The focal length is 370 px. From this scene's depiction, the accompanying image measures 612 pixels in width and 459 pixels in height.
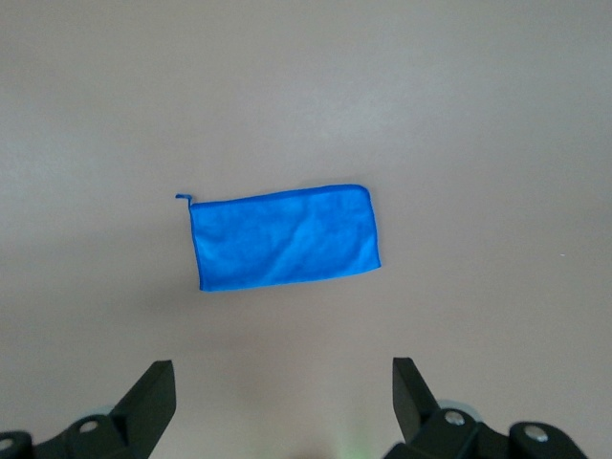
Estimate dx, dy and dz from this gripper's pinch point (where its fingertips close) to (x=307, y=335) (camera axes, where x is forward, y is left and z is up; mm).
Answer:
(467, -9, -118)

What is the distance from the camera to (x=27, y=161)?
572mm

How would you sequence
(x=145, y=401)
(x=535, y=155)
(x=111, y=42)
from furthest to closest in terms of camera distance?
(x=535, y=155) > (x=111, y=42) > (x=145, y=401)

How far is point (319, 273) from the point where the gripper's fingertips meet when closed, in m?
0.445

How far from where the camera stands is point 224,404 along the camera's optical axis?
65.1 cm

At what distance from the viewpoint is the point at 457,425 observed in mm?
101

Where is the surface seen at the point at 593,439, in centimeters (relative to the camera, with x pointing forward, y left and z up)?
(67.3, -52.1, -38.1)

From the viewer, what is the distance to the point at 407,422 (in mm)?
127

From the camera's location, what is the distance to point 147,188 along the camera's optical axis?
58.2 cm

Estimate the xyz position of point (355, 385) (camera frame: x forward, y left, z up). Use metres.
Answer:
(0.648, -0.082, -0.272)

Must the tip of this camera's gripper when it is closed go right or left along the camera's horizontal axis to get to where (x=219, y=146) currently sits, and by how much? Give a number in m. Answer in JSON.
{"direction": "left", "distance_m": 0.127}

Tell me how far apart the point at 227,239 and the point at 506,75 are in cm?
50.0

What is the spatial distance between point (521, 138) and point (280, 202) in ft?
1.278

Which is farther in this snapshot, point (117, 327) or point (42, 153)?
point (117, 327)

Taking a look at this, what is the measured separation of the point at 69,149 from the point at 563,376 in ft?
2.994

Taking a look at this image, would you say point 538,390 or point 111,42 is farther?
point 538,390

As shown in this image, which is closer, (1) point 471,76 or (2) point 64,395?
(1) point 471,76

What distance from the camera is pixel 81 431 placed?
10.1 cm

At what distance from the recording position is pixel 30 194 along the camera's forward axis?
0.581 metres

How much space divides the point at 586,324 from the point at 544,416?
0.185 m

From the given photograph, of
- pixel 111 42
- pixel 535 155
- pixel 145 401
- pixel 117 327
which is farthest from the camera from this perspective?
pixel 117 327

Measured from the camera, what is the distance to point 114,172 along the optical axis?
57.7cm

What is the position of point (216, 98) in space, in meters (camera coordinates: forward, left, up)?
(0.558, 0.139, 0.200)

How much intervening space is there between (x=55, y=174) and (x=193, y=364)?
0.382 metres

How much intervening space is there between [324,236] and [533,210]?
0.340 meters

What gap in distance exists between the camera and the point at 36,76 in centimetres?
54.9

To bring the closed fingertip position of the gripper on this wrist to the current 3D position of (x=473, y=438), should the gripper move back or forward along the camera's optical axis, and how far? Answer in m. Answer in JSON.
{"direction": "back", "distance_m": 0.066}
